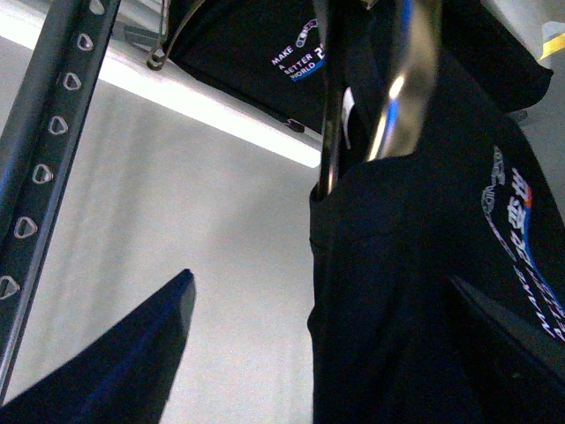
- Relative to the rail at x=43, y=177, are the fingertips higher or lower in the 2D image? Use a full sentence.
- In the 2D image, the fingertips appear lower than the rail at x=43, y=177.
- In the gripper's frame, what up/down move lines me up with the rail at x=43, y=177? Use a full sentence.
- In the gripper's frame, the vertical correction needed to align with the rail at x=43, y=177 is 6.4 cm down.
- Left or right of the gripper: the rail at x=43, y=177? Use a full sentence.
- In the photo, the rail at x=43, y=177 is found to the left of the gripper.
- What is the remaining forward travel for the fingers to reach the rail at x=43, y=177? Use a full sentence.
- Measured along the approach axis, the fingertips are short of the rail at x=43, y=177 by 22.3 cm.
